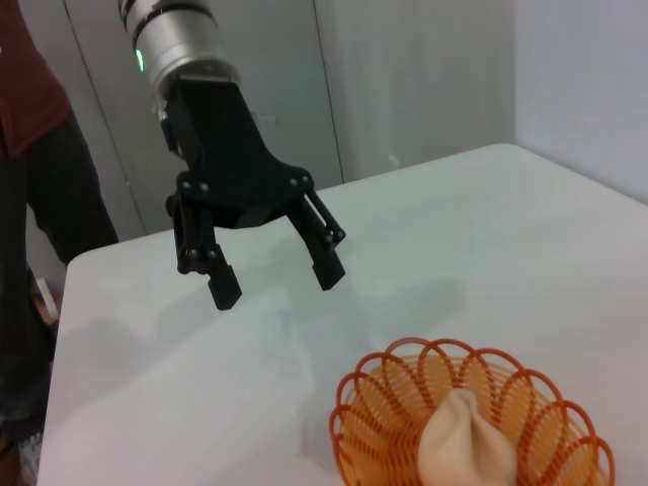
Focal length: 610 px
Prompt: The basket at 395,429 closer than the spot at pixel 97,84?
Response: Yes

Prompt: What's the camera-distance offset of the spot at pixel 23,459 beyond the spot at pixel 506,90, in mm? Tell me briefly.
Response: 361 millimetres, approximately.

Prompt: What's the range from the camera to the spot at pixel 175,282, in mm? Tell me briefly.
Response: Somewhere near 636 millimetres.

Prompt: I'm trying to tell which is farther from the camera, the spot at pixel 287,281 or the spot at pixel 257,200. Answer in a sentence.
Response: The spot at pixel 287,281, it's more distant.

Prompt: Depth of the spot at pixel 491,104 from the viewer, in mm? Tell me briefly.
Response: 1012 millimetres from the camera.

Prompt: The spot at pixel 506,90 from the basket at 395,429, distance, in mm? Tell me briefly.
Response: About 713 millimetres, straight-line.

